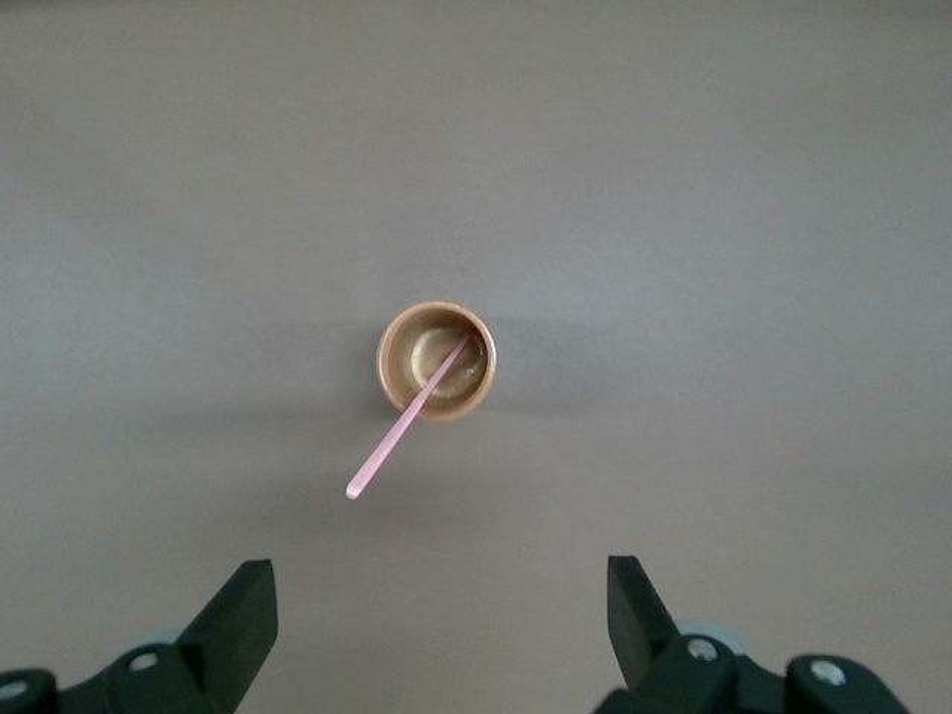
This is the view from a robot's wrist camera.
distance from fingertips to the orange-brown cup?

338 mm

Is the pale pink chopstick leftward or rightward of the gripper?

left

Estimate how much forward motion is left before the fingertips come level with the pale pink chopstick.

180 mm

